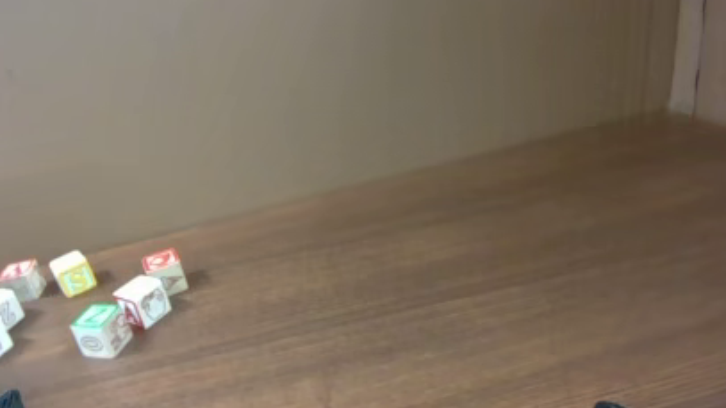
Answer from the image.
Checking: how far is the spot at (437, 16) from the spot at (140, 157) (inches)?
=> 13.1 inches
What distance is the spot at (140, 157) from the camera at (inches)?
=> 22.5 inches
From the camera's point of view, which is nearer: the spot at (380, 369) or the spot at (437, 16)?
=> the spot at (380, 369)
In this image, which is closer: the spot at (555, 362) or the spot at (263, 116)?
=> the spot at (555, 362)
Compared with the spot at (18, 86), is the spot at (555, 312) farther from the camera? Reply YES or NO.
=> NO
